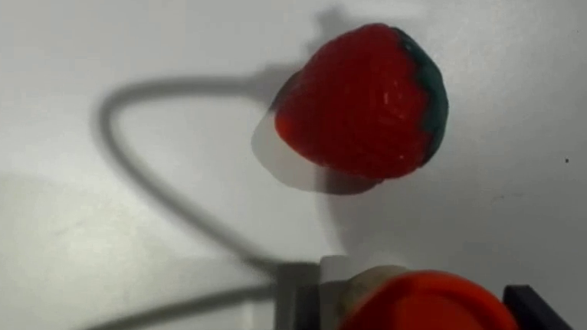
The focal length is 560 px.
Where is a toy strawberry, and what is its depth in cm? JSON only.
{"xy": [365, 107], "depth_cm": 14.8}
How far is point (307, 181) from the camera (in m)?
0.19
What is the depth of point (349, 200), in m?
0.19
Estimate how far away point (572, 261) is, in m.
0.20
